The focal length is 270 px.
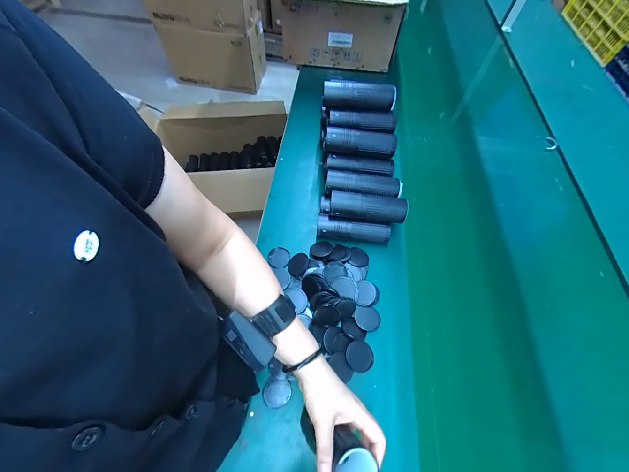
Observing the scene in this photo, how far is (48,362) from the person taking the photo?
0.431ft

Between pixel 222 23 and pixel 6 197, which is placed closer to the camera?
pixel 6 197

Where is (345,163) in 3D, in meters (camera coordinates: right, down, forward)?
(0.073, -0.172, 0.637)

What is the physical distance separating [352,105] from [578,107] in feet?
3.83

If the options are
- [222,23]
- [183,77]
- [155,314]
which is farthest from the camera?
[183,77]

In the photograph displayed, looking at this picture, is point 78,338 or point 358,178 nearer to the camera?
point 78,338

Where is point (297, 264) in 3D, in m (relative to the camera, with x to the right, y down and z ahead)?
(-0.037, 0.063, 0.585)

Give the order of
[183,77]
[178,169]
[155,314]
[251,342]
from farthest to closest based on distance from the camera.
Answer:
[183,77] > [251,342] > [178,169] > [155,314]

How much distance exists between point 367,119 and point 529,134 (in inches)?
27.79

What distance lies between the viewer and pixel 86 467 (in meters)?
0.14

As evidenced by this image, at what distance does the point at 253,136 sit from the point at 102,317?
1495 mm

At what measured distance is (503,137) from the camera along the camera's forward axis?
0.91m

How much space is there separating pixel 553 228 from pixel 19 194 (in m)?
1.02

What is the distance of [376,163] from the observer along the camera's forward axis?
0.63 metres

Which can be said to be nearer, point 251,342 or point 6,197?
point 6,197

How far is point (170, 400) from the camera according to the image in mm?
199

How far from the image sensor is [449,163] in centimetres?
80.3

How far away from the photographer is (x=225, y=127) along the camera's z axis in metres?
1.45

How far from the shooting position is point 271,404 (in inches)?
18.17

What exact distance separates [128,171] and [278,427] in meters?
0.45

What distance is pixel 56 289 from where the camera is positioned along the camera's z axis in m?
0.13

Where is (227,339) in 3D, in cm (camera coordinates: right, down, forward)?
(-9.9, 11.8, 30.6)

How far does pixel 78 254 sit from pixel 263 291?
0.21m
